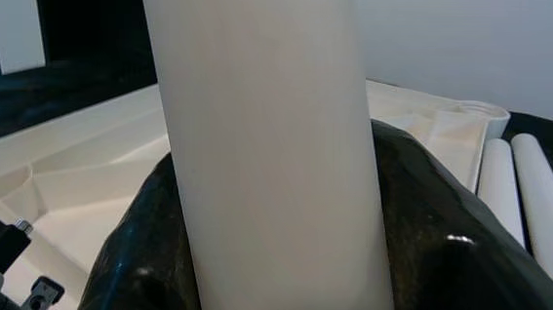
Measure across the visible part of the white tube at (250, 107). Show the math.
True span ≈ 3.3 cm
Endpoints: (166, 119), (363, 91)
Span in pixels = √((363 − 166)² + (119 − 91)²) = 199 px
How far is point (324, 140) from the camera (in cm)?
6.1
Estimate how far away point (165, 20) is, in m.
0.06
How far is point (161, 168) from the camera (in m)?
0.07
